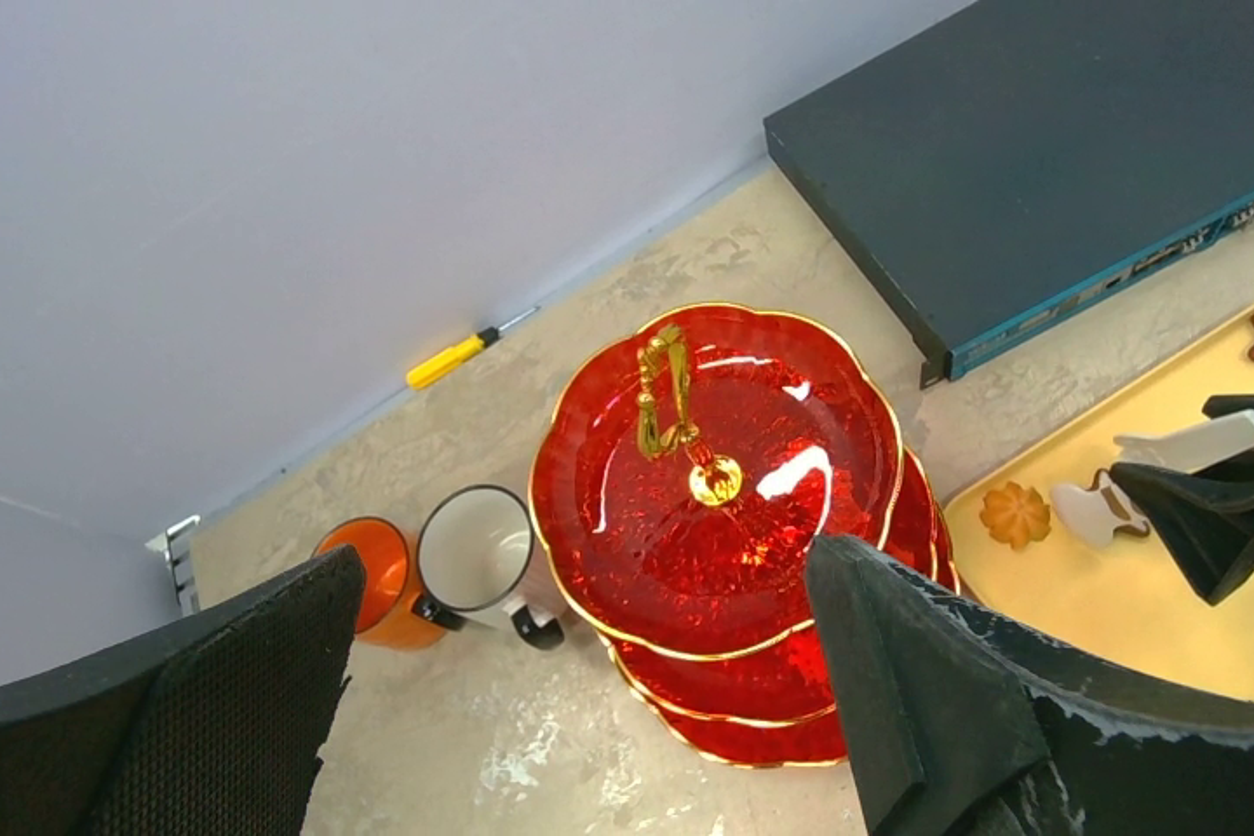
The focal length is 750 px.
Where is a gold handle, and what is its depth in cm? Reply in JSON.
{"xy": [714, 479], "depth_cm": 32.7}
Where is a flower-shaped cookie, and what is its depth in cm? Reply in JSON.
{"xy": [1018, 512], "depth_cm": 49.6}
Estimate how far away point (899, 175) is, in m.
0.596
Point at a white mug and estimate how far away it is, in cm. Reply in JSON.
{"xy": [474, 561], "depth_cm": 54.0}
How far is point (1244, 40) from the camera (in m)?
0.556
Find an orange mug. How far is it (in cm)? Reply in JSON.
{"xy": [392, 627], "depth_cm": 53.0}
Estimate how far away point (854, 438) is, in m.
0.313
